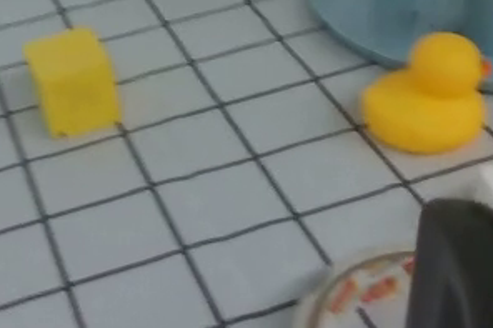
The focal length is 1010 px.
### Would you say the yellow duck is narrower than 3 cm? Return JSON.
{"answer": false}

### To get the yellow cube @ (70, 64) over to the yellow duck, would it have to go right or left in the image? Return JSON.
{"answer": "right"}

### Does the yellow cube @ (70, 64) span less than 8.5 cm in width? Return JSON.
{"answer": true}

